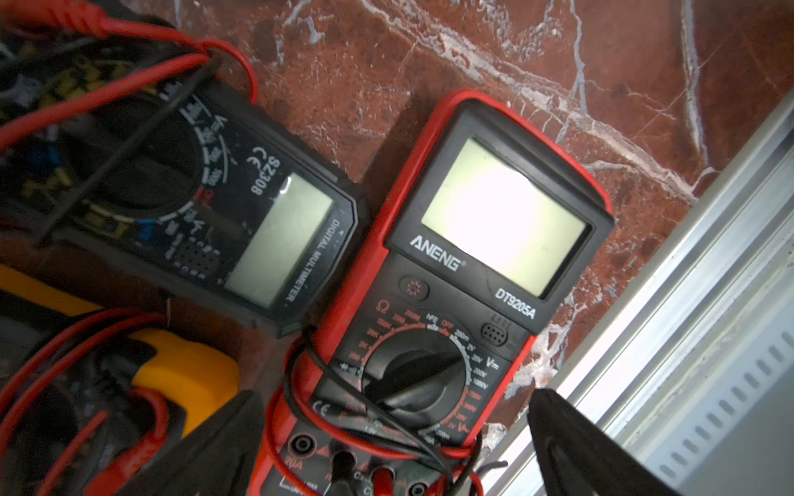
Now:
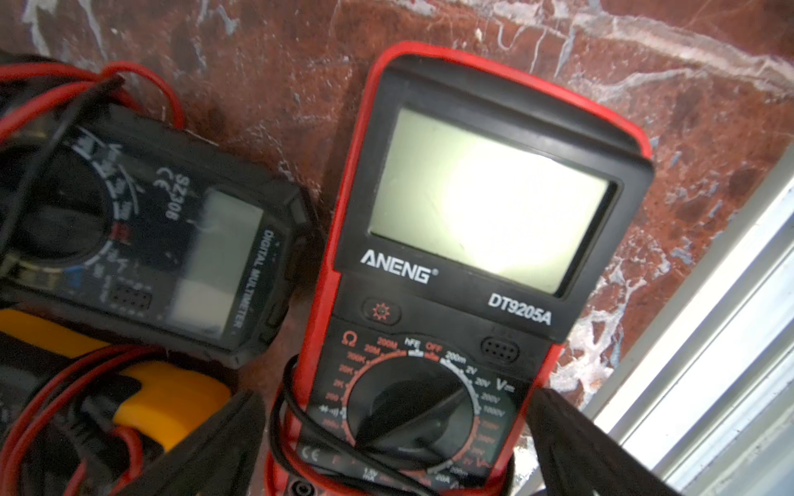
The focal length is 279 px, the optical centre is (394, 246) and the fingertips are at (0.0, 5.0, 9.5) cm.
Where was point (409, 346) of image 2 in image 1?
[428, 321]
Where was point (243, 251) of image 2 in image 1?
[308, 234]
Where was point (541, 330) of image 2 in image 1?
[525, 323]
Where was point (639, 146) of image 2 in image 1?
[606, 205]
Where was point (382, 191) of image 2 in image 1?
[439, 194]
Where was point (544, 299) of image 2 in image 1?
[532, 299]
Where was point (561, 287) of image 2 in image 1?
[544, 292]
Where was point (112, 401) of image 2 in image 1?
[131, 362]
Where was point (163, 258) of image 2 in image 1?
[239, 227]
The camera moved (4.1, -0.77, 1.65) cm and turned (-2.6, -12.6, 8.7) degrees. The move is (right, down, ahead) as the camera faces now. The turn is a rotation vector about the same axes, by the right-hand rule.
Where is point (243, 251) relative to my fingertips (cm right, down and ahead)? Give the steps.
Same point in image 1: (308, 234)
Lens distortion: small
With the camera's turn undone = (308, 234) rotated by (2.6, 12.6, -8.7) degrees = (370, 230)
Shift in x = 370 - 243 = 127 px
Pixels from centre = 370 - 394 = -24 px
Depth = (focal length * move right - pixels from centre * move ahead) / shift = (279 * 4.1 - (-24) * 1.65) / 127 = (1143.9 - (-39.6)) / 127 = 1183.5 / 127 = 9.3 cm
Right of the camera = (x - centre x) * depth / focal length = (243 - 394) * 9.3 / 279 = -5.0 cm
Down from the camera = (y - centre y) * depth / focal length = (251 - 246) * 9.3 / 279 = 0.2 cm
Offset = (right, down, depth) - fingertips = (-5.0, 0.2, 9.3) - (0.0, 5.0, 9.5) = (-5.0, -4.8, -0.2) cm
If I closed now, would that point be between the fingertips? no
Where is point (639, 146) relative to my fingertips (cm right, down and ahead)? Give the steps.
Same point in image 1: (606, 205)
Lens distortion: small
With the camera's turn undone = (606, 205) rotated by (2.6, 12.6, -8.7) degrees = (715, 136)
Shift in x = 715 - 639 = 76 px
Pixels from centre = 715 - 394 = 321 px
Depth = (focal length * move right - pixels from centre * move ahead) / shift = (279 * 4.1 - 321 * 1.65) / 76 = (1143.9 - 529.65) / 76 = 614.25 / 76 = 8.1 cm
Right of the camera ≈ 7.2 cm
Down from the camera ≈ -2.7 cm
Offset = (right, down, depth) - fingertips = (7.2, -2.7, 8.1) - (0.0, 5.0, 9.5) = (7.2, -7.7, -1.4) cm
If I closed now, would that point be between the fingertips? no
